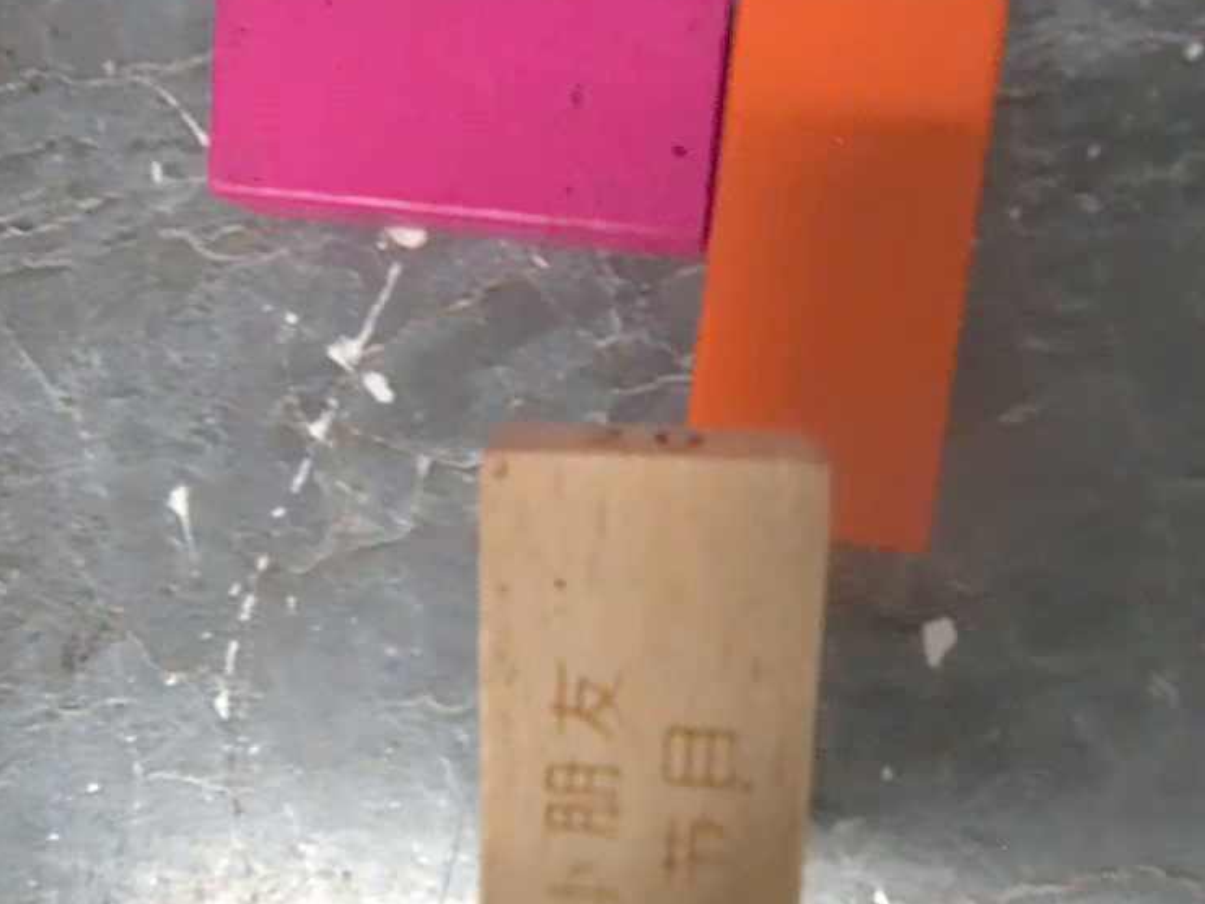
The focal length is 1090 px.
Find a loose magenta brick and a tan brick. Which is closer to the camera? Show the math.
Loose magenta brick: pixel (473, 87), depth ≈ 12.8 cm
Tan brick: pixel (647, 746), depth ≈ 8.2 cm
Compare the depths: 8.2 < 12.8
Closer to the camera: tan brick
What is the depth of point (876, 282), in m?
0.13
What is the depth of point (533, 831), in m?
0.08
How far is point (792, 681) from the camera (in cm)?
8.1
